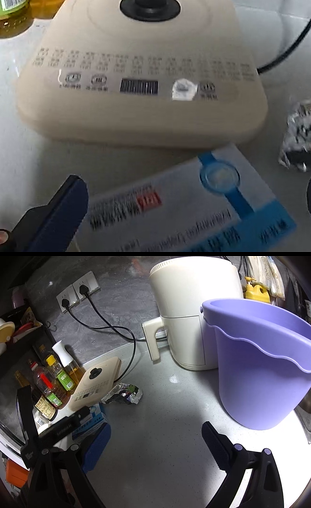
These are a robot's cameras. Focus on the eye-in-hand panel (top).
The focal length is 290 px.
Question: Quick one: depth of the blue medicine box at [187, 234]? Reply in plain English.
Answer: About 0.132 metres.

Question: As seen in the photo, which lies farther from the camera: the spot at [251, 20] or the spot at [149, 52]? Reply in plain English.
Answer: The spot at [251, 20].

Question: Judging from the image, how far is the blue medicine box at [187, 234] from the spot at [100, 223]? Reply in plain English.
Answer: approx 0.041 metres

Question: what is distance of the spot at [107, 208] to the camera
Reply in plain English.
Answer: I'd say 0.138 metres.

Question: distance camera the spot at [74, 139]
Reply in plain English.
Answer: Roughly 0.189 metres.

Question: The spot at [133, 102] and the spot at [100, 223]: which one is nearer to the camera? Reply in plain English.
Answer: The spot at [100, 223] is closest.

Question: Distance of the spot at [273, 69] from the lens? Reply in plain English.
Answer: It's about 0.259 metres away.

